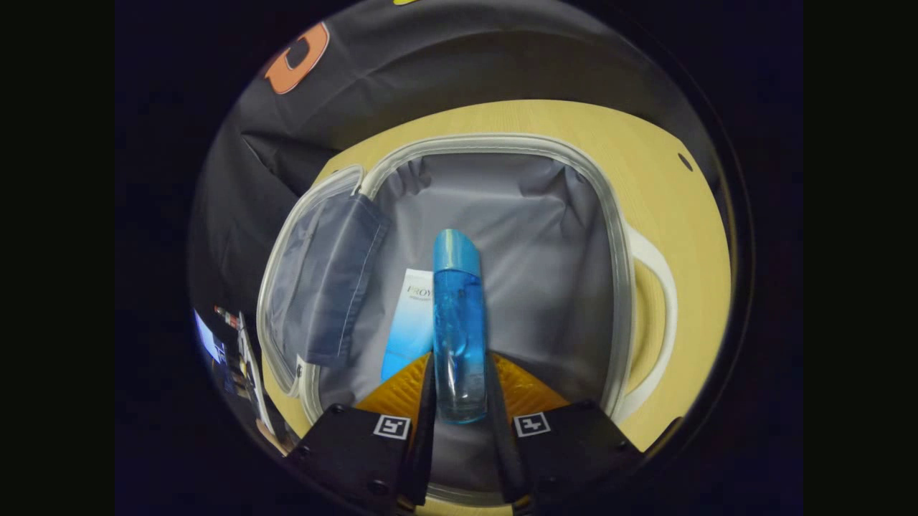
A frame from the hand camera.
1. Quick one: is the blue bottle under 0.02 m wide?
No.
